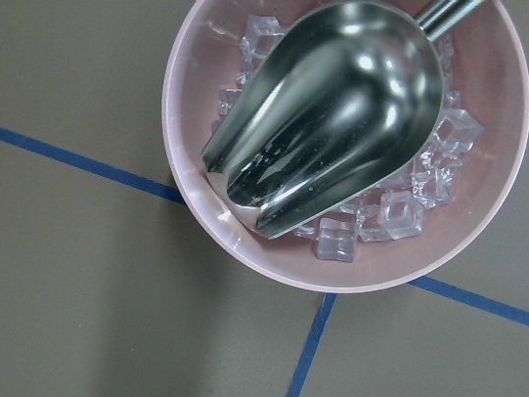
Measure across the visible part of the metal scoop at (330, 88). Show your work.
True size ≈ 9.7 cm
Opposite edges: (276, 49), (417, 151)
Size in pixels = √((417 - 276)² + (151 - 49)²) = 174 px
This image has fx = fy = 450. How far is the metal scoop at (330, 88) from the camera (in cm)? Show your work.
Depth = focal length × true size / size in pixels = 450 × 9.7 / 174 = 25.1 cm
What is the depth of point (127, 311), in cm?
36.2
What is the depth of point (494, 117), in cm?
26.9
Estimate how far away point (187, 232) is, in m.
0.355
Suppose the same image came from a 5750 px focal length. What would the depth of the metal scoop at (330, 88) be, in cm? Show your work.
Depth = focal length × true size / size in pixels = 5750 × 9.7 / 174 = 320.5 cm
